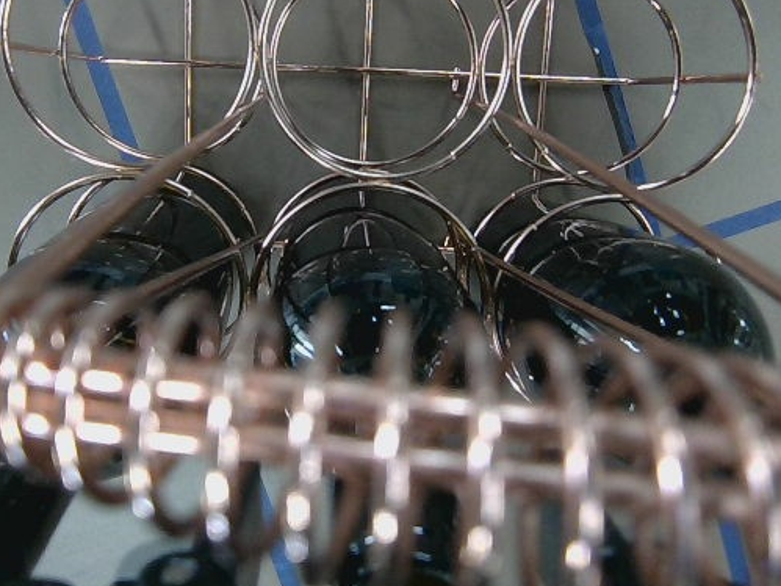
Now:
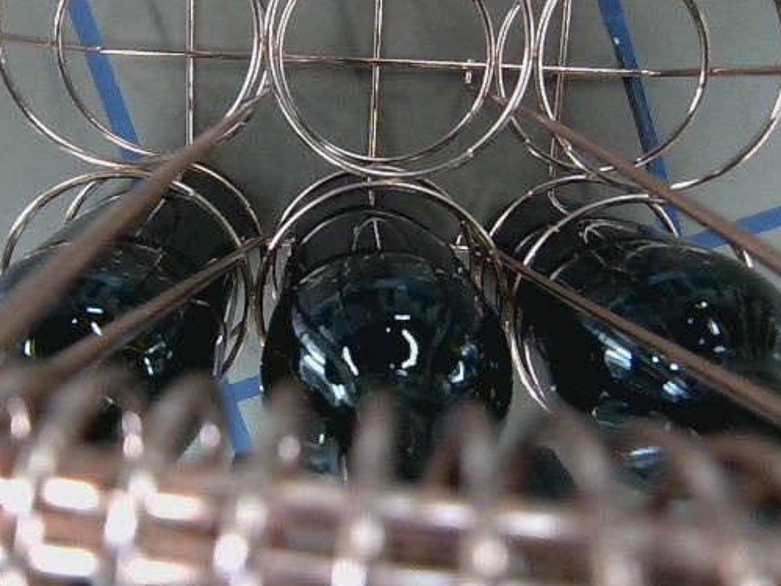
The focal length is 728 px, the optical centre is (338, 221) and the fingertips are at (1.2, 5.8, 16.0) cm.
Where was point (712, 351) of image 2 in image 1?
[674, 334]
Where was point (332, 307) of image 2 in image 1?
[321, 298]
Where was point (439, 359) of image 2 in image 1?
[421, 345]
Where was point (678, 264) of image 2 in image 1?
[647, 257]
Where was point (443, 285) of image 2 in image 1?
[427, 279]
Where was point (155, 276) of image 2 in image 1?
[156, 271]
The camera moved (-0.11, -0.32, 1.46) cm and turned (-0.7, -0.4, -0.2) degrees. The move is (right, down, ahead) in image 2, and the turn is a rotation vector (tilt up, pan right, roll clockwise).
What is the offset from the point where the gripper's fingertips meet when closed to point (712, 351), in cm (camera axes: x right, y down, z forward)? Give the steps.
Match in image 1: (674, 334)
Lens distortion: small
With the camera's turn undone = (674, 334) rotated by (0.7, 0.4, 0.2) degrees = (679, 326)
Shift in x = 679 − 712 = -33 px
Pixels from centre = 679 − 338 = 341 px
Depth = (focal length × move right − pixels from centre × move ahead) ÷ shift = (728 × (-0.11) − 341 × 1.46) ÷ (-33) = (-80.08 − 497.86) ÷ (-33) = -577.94 ÷ (-33) = 17.5 cm
Right of the camera = (x − centre x) × depth ÷ focal length = (712 − 338) × 17.5 ÷ 728 = 9.0 cm
Down from the camera = (y − centre y) × depth ÷ focal length = (351 − 221) × 17.5 ÷ 728 = 3.1 cm
From the fingertips = (right, down, depth) − fingertips = (9.0, 3.1, 17.5) − (1.2, 5.8, 16.0) = (7.8, -2.7, 1.5) cm
Would closing now pinch that exact spot? no
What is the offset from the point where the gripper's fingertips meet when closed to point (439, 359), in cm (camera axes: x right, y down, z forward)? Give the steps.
Match in image 1: (421, 345)
Lens distortion: small
With the camera's turn undone = (421, 345) rotated by (0.7, 0.4, 0.2) degrees = (426, 336)
Shift in y = 336 − 359 = -23 px
Pixels from centre = 336 − 221 = 115 px
Depth = (focal length × move down − pixels from centre × move ahead) ÷ shift = (728 × (-0.32) − 115 × 1.46) ÷ (-23) = (-232.96 − 167.9) ÷ (-23) = -400.86 ÷ (-23) = 17.4 cm
Right of the camera = (x − centre x) × depth ÷ focal length = (439 − 338) × 17.4 ÷ 728 = 2.4 cm
Down from the camera = (y − centre y) × depth ÷ focal length = (359 − 221) × 17.4 ÷ 728 = 3.3 cm
From the fingertips = (right, down, depth) − fingertips = (2.4, 3.3, 17.4) − (1.2, 5.8, 16.0) = (1.2, -2.5, 1.4) cm
Would closing now pinch that exact spot? no
